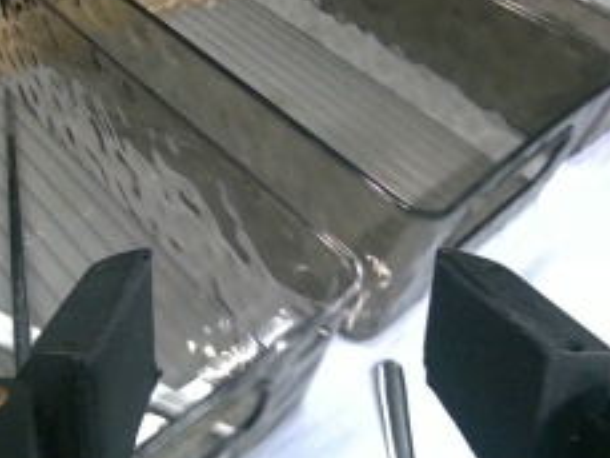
Which of these two is further from the camera: point (225, 81), point (454, 174)?
(A) point (225, 81) (B) point (454, 174)
Answer: (B) point (454, 174)
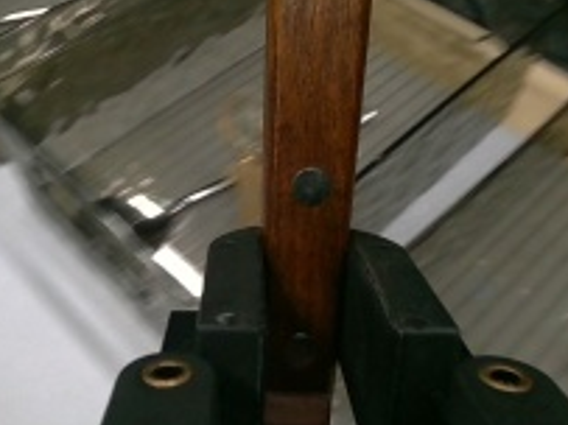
Which of these two is further from the camera: point (93, 116), point (317, 149)?
(A) point (317, 149) (B) point (93, 116)
Answer: (B) point (93, 116)
